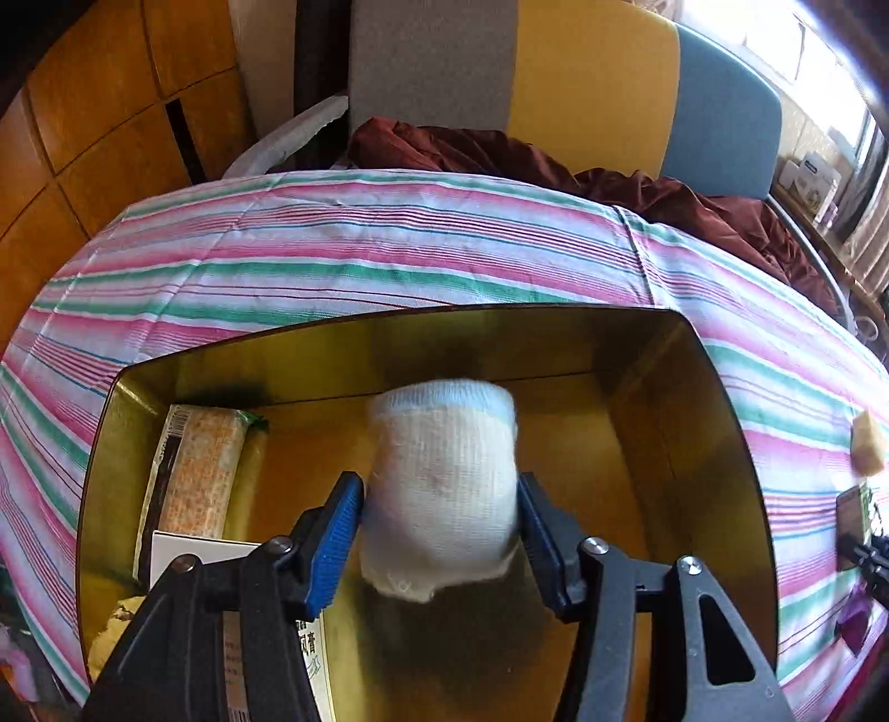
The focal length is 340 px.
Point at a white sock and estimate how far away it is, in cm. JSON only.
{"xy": [439, 507], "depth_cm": 9.2}
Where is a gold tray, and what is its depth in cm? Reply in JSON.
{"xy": [631, 437], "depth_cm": 14.8}
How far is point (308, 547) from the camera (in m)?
0.073
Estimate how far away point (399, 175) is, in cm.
27.1
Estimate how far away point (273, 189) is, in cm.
27.6
